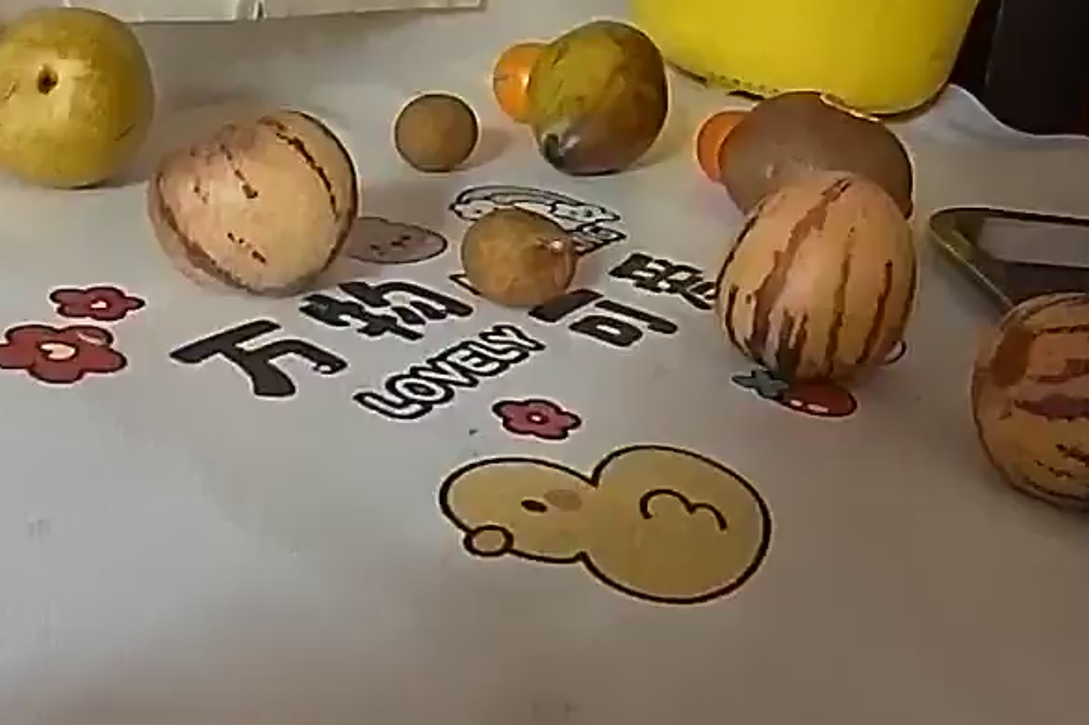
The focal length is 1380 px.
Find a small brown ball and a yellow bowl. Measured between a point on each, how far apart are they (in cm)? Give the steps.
Small brown ball: at (520, 262), depth ≈ 34.4 cm
Yellow bowl: at (848, 10), depth ≈ 57.8 cm
Offset across the image ≈ 23.2 cm
Depth offset = 57.8 − 34.4 = 23.4 cm
Straight-line distance = √(offset across the image² + depth offset²) = √(23.2² + 23.4²) = 33.0 cm
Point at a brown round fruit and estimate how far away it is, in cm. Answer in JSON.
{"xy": [1065, 395], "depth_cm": 27.6}
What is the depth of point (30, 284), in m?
0.327
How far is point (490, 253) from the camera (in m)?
0.346
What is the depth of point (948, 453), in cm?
31.4
